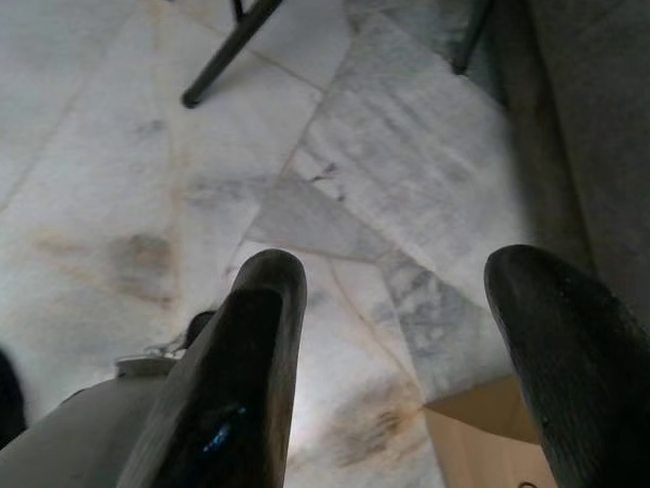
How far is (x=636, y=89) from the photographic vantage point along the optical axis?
38.6 cm

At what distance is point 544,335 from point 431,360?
0.67 meters

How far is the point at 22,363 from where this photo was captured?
62.2 centimetres

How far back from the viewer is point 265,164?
0.69 meters

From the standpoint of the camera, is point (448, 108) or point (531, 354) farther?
point (448, 108)

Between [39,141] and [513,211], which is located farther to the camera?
[513,211]

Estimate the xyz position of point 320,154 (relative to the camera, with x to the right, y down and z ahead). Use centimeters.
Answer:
(-0.7, -14.6, 70.2)

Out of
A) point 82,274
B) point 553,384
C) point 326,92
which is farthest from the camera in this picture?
point 326,92

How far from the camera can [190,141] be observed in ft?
2.21

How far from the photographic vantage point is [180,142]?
0.67 meters

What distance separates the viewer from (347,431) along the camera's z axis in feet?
2.25

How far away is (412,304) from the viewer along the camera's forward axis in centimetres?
70.7

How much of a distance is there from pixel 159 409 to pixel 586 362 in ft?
0.20

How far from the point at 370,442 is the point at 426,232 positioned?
1.155 feet

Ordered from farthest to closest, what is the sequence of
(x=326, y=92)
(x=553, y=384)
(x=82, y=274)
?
(x=326, y=92) > (x=82, y=274) > (x=553, y=384)

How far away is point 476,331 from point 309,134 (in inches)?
16.86

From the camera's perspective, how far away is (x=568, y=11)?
0.44 metres

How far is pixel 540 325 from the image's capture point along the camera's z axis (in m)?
0.07

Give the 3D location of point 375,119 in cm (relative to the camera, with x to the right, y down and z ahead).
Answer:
(8.6, -20.9, 71.9)

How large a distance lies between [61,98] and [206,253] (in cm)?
31.9

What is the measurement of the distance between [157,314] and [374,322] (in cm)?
33.6

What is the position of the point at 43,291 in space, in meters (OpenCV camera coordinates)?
(-0.410, 0.069, 0.631)

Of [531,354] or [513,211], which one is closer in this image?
[531,354]
